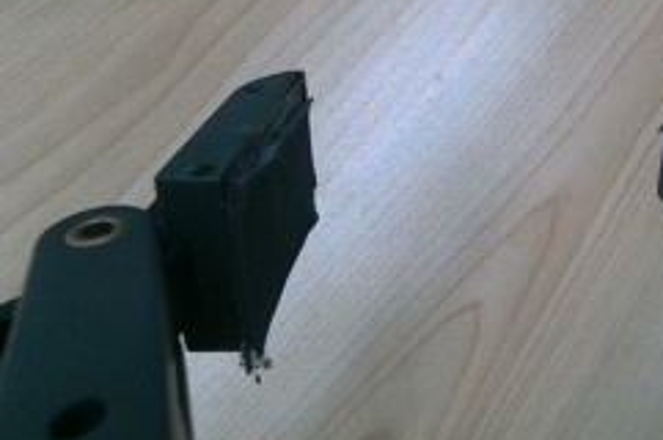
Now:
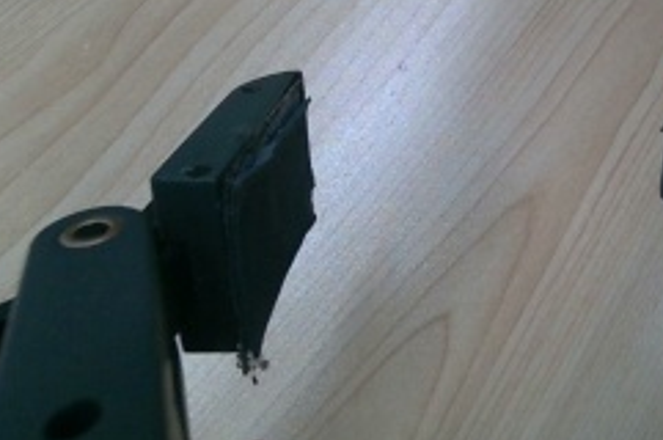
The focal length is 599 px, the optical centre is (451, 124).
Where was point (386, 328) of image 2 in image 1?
[422, 314]
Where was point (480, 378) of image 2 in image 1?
[507, 362]
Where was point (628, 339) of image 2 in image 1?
[644, 332]
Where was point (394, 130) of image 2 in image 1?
[431, 134]
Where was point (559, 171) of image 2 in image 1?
[582, 176]
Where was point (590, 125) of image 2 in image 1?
[610, 135]
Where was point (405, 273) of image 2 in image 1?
[440, 264]
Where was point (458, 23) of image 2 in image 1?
[490, 38]
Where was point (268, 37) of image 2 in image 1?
[316, 46]
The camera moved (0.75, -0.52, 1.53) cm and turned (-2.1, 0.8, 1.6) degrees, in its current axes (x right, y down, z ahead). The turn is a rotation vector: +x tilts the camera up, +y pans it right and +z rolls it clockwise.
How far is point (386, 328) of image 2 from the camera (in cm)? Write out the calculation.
Match in image 1: (422, 314)
Lens distortion: small
With the camera's turn undone = (422, 314) rotated by (2.1, -0.8, -1.6) degrees = (419, 291)
Shift in y = 291 − 328 = -37 px
Pixels from centre = 291 − 124 = 167 px
Depth = (focal length × move down − pixels from centre × move ahead) ÷ shift = (599 × (-0.52) − 167 × 1.53) ÷ (-37) = (-311.48 − 255.51) ÷ (-37) = -566.99 ÷ (-37) = 15.3 cm
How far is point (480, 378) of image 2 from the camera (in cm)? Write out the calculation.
Match in image 1: (507, 362)
Lens distortion: small
With the camera's turn undone = (507, 362) rotated by (2.1, -0.8, -1.6) degrees = (504, 335)
Shift in y = 335 − 378 = -43 px
Pixels from centre = 335 − 124 = 211 px
Depth = (focal length × move down − pixels from centre × move ahead) ÷ shift = (599 × (-0.52) − 211 × 1.53) ÷ (-43) = (-311.48 − 322.83) ÷ (-43) = -634.31 ÷ (-43) = 14.8 cm
